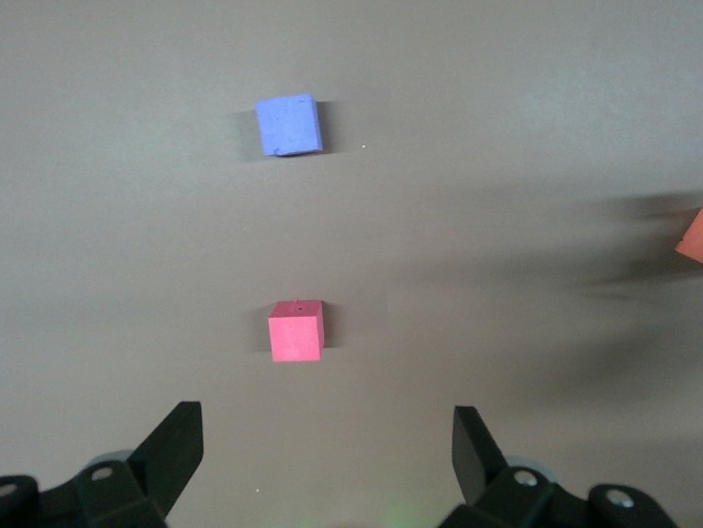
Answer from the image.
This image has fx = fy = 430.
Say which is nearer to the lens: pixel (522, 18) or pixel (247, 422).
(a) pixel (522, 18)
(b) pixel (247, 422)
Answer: a
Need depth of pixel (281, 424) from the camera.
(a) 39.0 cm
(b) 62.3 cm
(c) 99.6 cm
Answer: b
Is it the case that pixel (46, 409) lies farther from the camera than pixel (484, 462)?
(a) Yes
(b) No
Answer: a
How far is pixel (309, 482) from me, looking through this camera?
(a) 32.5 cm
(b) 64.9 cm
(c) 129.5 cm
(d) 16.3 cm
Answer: b
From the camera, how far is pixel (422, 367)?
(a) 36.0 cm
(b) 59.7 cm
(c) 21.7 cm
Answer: b
